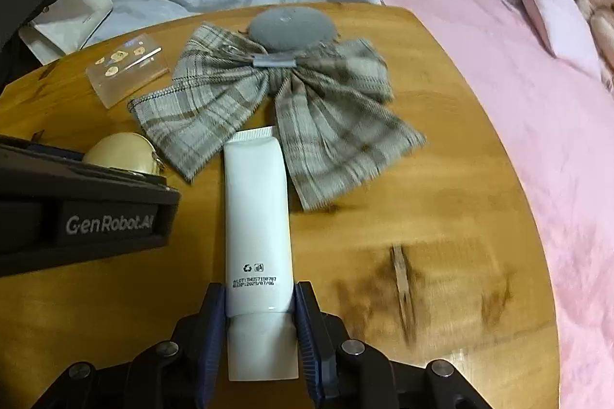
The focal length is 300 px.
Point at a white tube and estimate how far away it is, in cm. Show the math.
Location: (257, 221)
Edges: (225, 256), (291, 252)
Apparent size = sqrt((291 - 225)^2 + (256 - 252)^2) = 66 px
Actual size: about 2.7 cm
Distance from the camera = focal length * actual size / apparent size = 300 * 2.7 / 66 = 12.3 cm
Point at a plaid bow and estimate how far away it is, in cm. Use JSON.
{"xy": [328, 123], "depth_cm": 14.8}
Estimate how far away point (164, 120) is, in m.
0.157
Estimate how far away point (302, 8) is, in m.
0.184
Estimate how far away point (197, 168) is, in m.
0.151
